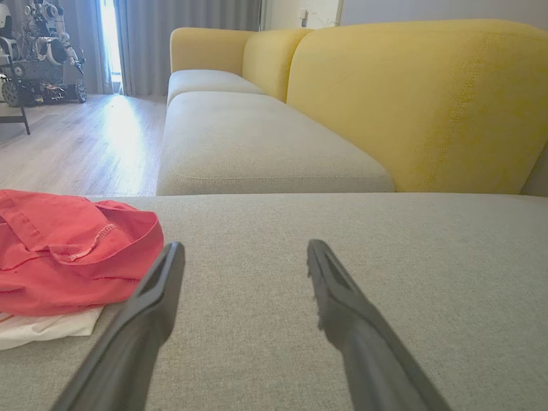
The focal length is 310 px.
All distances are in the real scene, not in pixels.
**What distance separates the point at 498,176 from the point at 288,16? Reply in plain English.**
In the real scene, the point at 498,176 and the point at 288,16 are separated by 2.368 m, point to point.

**What distance separates the point at 520,85 from the point at 145,235? Reply in plain English.**
In the real scene, the point at 520,85 and the point at 145,235 are separated by 0.800 m, point to point.

**What distance separates the point at 264,219 from the point at 385,288? Reply in plain English.**
In the real scene, the point at 264,219 and the point at 385,288 are separated by 0.175 m, point to point.

**The point at 449,358 — depth? Reply in plain English.**
The point at 449,358 lies at roughly 0.255 m from the camera.

